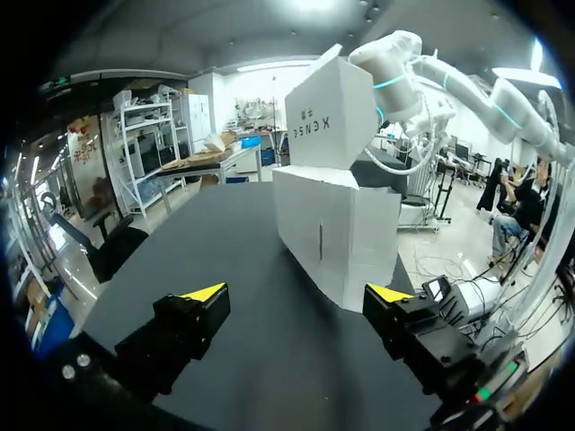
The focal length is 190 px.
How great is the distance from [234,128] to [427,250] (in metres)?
4.500

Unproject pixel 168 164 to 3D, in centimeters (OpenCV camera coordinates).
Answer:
(-126.2, -57.1, 150.1)

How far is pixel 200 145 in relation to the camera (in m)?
3.341

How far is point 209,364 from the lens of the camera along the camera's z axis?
19.1 centimetres

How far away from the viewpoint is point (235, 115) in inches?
161.37

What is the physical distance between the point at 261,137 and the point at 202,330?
454.1 cm

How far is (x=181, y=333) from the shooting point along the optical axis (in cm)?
5.6

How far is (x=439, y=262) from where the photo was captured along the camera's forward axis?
126.3 cm

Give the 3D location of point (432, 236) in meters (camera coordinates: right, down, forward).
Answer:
(1.405, 0.147, 1.571)

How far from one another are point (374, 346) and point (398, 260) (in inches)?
8.07

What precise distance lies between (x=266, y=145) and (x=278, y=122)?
26.83 inches

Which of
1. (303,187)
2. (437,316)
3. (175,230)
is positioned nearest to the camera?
(437,316)

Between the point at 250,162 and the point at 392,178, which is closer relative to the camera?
the point at 392,178

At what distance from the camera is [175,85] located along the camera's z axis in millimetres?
2788

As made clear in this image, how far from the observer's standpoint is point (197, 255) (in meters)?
0.402

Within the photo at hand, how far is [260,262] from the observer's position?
0.382 m

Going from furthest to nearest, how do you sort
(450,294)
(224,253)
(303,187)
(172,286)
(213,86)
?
(213,86), (450,294), (224,253), (172,286), (303,187)

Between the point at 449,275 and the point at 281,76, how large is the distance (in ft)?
16.441

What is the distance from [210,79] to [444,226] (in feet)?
16.879

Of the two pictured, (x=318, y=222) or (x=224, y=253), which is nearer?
(x=318, y=222)

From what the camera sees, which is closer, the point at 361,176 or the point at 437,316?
the point at 437,316

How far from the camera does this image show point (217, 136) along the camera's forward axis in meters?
1.449

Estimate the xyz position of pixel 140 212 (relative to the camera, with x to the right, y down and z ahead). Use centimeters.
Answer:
(-239.0, -15.3, 218.3)
